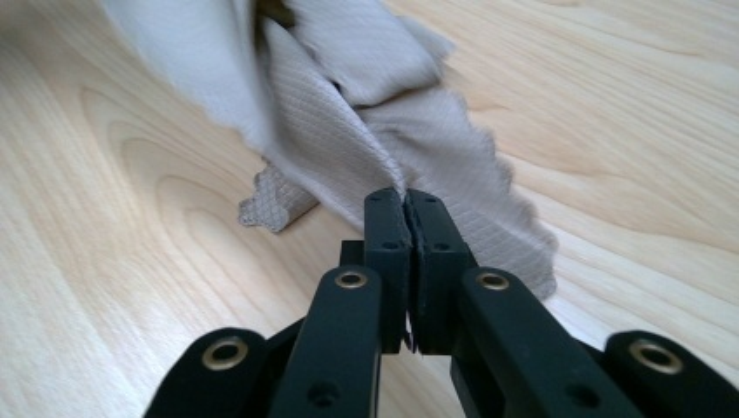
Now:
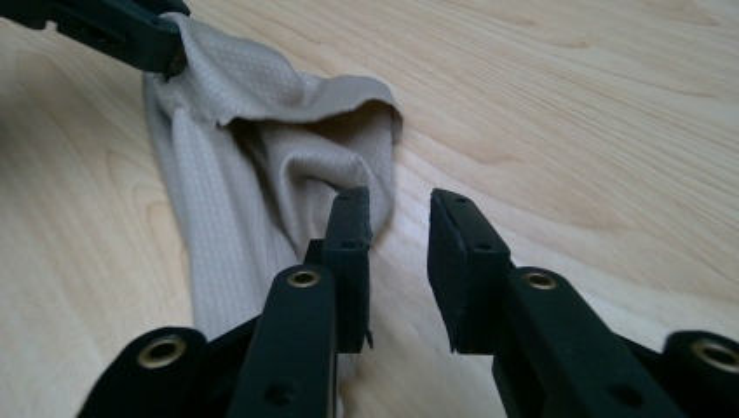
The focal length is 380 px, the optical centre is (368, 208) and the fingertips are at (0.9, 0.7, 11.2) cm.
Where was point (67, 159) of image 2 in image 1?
[39, 95]
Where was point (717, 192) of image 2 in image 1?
[700, 144]
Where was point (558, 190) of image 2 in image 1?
[544, 138]
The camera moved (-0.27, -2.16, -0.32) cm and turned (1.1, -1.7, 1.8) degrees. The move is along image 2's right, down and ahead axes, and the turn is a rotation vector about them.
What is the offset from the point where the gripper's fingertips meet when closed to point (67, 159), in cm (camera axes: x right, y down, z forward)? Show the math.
Same point in image 1: (39, 95)
Lens distortion: small
Without the rotation = (39, 95) rotated by (-1.1, 1.7, -1.8) degrees = (57, 115)
Disparity in y = 115 − 159 = -44 px
Pixels from centre = 115 − 208 = -93 px
Depth = (focal length × move down − pixels from centre × move ahead) ÷ disparity = (380 × (-2.16) − (-93) × (-0.32)) ÷ (-44) = (-820.8 − 29.76) ÷ (-44) = -850.56 ÷ (-44) = 19.3 cm
Right of the camera ≈ -15.5 cm
Down from the camera ≈ -2.5 cm
Offset = (right, down, depth) − fingertips = (-15.5, -2.5, 19.3) − (0.9, 0.7, 11.2) = (-16.4, -3.2, 8.1) cm
Between the fingers? no
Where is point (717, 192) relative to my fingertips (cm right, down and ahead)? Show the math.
Same point in image 1: (700, 144)
Lens distortion: small
Without the rotation = (700, 144) rotated by (-1.1, 1.7, -1.8) degrees = (717, 139)
Disparity in y = 139 − 192 = -53 px
Pixels from centre = 139 − 208 = -69 px
Depth = (focal length × move down − pixels from centre × move ahead) ÷ disparity = (380 × (-2.16) − (-69) × (-0.32)) ÷ (-53) = (-820.8 − 22.08) ÷ (-53) = -842.88 ÷ (-53) = 15.9 cm
Right of the camera = (x − centre x) × depth ÷ focal length = (717 − 368) × 15.9 ÷ 380 = 14.6 cm
Down from the camera = (y − centre y) × depth ÷ focal length = (192 − 208) × 15.9 ÷ 380 = -0.7 cm
Offset = (right, down, depth) − fingertips = (14.6, -0.7, 15.9) − (0.9, 0.7, 11.2) = (13.7, -1.4, 4.7) cm
Between the fingers? no
